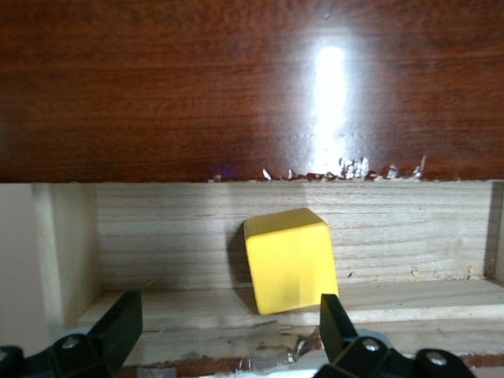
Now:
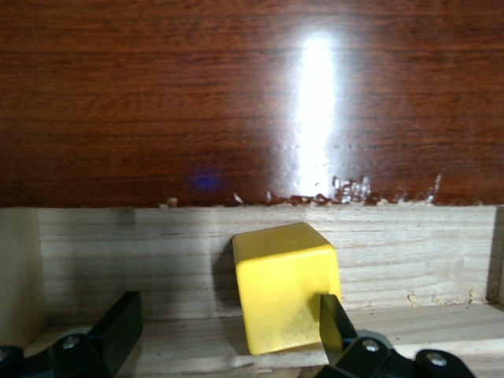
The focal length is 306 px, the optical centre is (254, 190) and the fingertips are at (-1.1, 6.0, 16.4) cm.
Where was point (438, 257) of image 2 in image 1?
[438, 237]
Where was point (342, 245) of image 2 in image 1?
[352, 225]
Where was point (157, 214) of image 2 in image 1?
[194, 198]
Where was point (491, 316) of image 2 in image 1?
[487, 289]
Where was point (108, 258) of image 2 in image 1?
[151, 236]
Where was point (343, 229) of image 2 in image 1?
[352, 211]
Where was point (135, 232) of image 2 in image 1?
[175, 213]
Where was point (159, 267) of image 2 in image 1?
[194, 243]
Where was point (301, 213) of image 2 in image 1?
[315, 197]
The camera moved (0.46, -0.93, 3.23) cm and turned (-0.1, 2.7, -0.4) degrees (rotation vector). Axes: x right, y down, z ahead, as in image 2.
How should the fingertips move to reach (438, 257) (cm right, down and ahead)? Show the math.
Same point in image 1: (438, 237)
Lens distortion: small
Corrected for the turn = (438, 237) rotated by (0.1, -2.7, 0.4) degrees = (419, 236)
Shift in y = 236 − 257 = -21 px
Pixels from centre = 236 − 190 = 46 px
Depth = (focal length × move down − pixels from centre × move ahead) ÷ shift = (306 × (-0.93) − 46 × 3.23) ÷ (-21) = (-284.58 − 148.58) ÷ (-21) = -433.16 ÷ (-21) = 20.6 cm
Right of the camera ≈ 12.5 cm
Down from the camera ≈ 4.6 cm
Offset = (right, down, depth) − fingertips = (12.5, 4.6, 20.6) − (-1.1, 6.0, 16.4) = (13.6, -1.4, 4.2) cm
Between the fingers? no
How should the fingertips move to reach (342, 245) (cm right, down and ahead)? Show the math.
Same point in image 1: (352, 225)
Lens distortion: small
Corrected for the turn = (352, 225) rotated by (0.1, -2.7, 0.4) degrees = (336, 225)
Shift in y = 225 − 245 = -20 px
Pixels from centre = 225 − 190 = 35 px
Depth = (focal length × move down − pixels from centre × move ahead) ÷ shift = (306 × (-0.93) − 35 × 3.23) ÷ (-20) = (-284.58 − 113.05) ÷ (-20) = -397.63 ÷ (-20) = 19.9 cm
Right of the camera = (x − centre x) × depth ÷ focal length = (342 − 254) × 19.9 ÷ 306 = 5.7 cm
Down from the camera = (y − centre y) × depth ÷ focal length = (245 − 190) × 19.9 ÷ 306 = 3.6 cm
Offset = (right, down, depth) − fingertips = (5.7, 3.6, 19.9) − (-1.1, 6.0, 16.4) = (6.8, -2.4, 3.5) cm
Between the fingers? no
